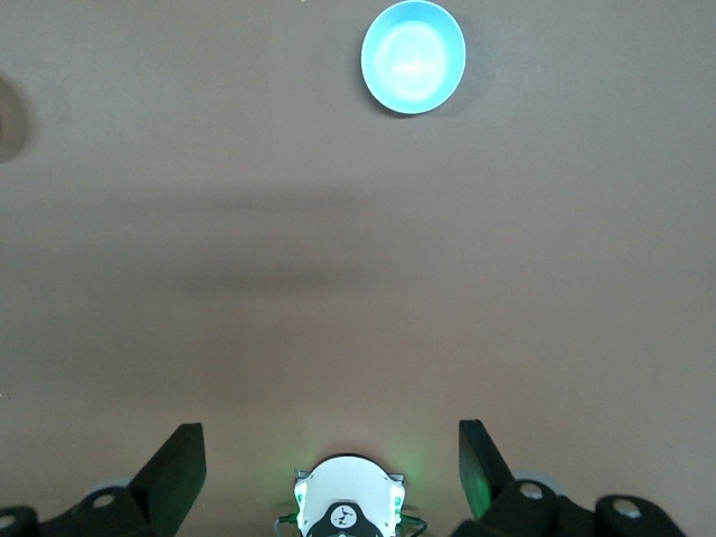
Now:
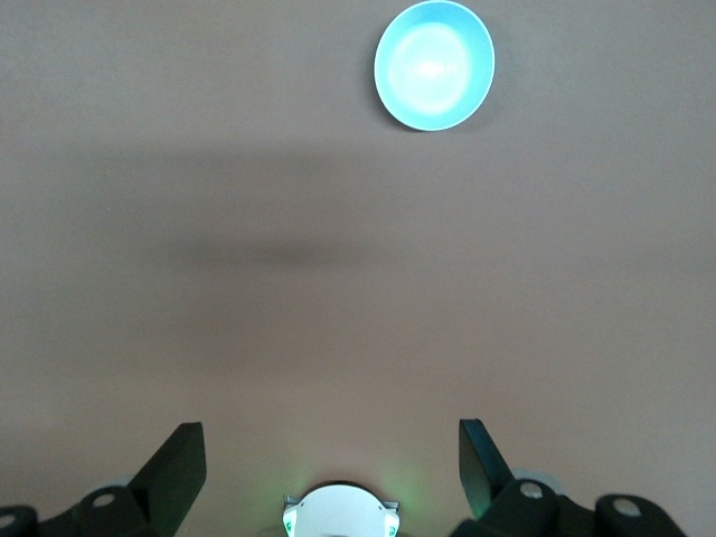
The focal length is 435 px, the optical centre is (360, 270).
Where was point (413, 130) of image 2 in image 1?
[399, 115]
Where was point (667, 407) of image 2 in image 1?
[654, 372]
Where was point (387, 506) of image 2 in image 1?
[393, 478]
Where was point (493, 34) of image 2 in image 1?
[465, 28]
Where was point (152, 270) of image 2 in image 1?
[171, 253]
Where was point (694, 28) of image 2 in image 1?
[642, 16]
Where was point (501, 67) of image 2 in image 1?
[475, 58]
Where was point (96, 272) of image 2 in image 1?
[122, 257]
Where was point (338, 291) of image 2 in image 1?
[339, 267]
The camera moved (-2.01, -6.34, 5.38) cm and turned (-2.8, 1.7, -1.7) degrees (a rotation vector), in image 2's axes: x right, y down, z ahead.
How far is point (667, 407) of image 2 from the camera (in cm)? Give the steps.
Match in image 1: (654, 372)
Lens distortion: small
With the camera's turn undone = (654, 372) rotated by (2.8, -1.7, 1.7) degrees = (630, 356)
Disparity in y = 356 - 407 = -51 px
Pixels from centre = 356 - 270 = 86 px
Depth = (focal length · move down - pixels from centre · move ahead) / disparity = (435 · (-6.34) - 86 · 5.38) / (-51) = (-2757.9 - 462.68) / (-51) = -3220.58 / (-51) = 63.1 cm
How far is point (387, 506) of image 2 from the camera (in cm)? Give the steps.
Match in image 1: (393, 478)
Lens distortion: small
With the camera's turn undone = (393, 478) rotated by (2.8, -1.7, 1.7) degrees = (374, 453)
Disparity in y = 453 - 506 = -53 px
Pixels from centre = 453 - 270 = 183 px
Depth = (focal length · move down - pixels from centre · move ahead) / disparity = (435 · (-6.34) - 183 · 5.38) / (-53) = (-2757.9 - 984.54) / (-53) = -3742.44 / (-53) = 70.6 cm
